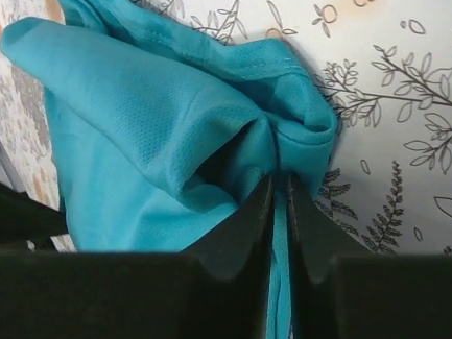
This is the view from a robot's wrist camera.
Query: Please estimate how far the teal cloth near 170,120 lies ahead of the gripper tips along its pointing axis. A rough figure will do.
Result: About 14 millimetres.
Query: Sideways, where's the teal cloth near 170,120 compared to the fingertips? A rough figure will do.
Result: Left by 38 millimetres.
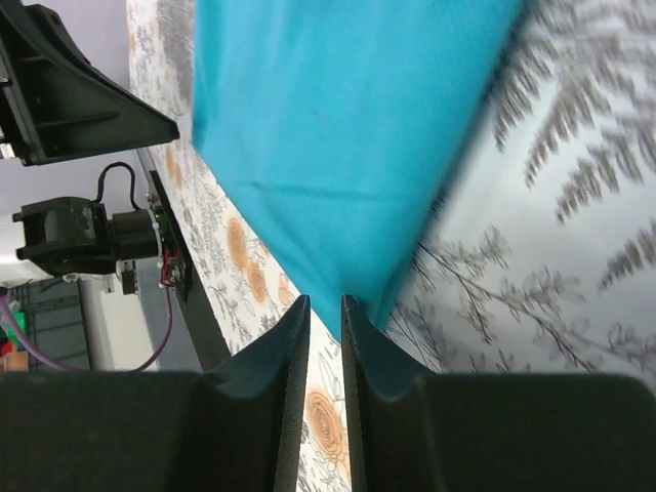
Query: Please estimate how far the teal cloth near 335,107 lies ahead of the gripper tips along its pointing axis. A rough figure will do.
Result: About 62 millimetres.
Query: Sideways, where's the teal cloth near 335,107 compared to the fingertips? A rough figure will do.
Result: Right by 4 millimetres.
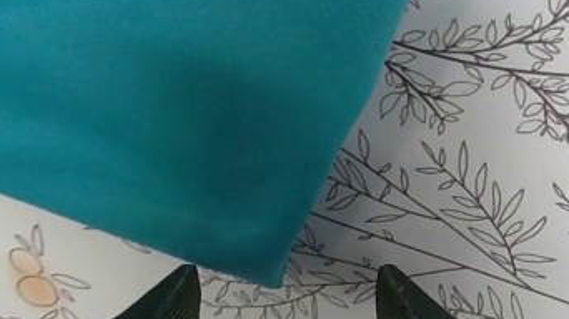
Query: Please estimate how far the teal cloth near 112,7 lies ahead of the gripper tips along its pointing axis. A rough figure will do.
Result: About 23 millimetres.
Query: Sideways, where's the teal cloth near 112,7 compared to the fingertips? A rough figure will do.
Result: Left by 32 millimetres.
